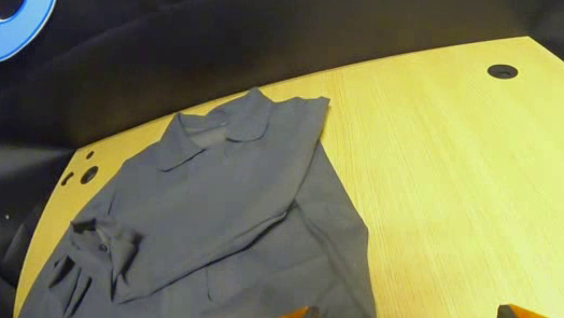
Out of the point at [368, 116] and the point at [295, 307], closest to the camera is the point at [295, 307].
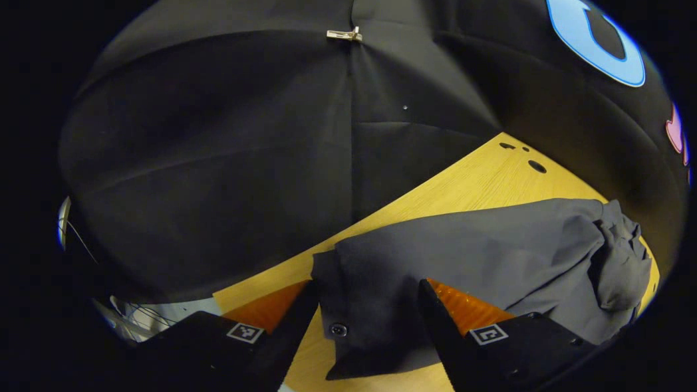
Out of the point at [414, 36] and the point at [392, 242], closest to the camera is the point at [392, 242].
